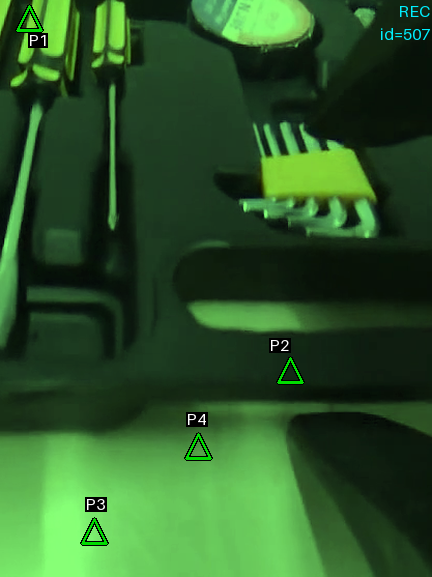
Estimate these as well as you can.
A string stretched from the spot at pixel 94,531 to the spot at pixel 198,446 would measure 0.029 meters.
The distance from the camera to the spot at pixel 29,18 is 0.198 meters.
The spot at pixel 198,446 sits 0.121 meters from the camera.
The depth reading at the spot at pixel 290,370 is 0.108 meters.
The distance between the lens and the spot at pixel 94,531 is 0.108 meters.
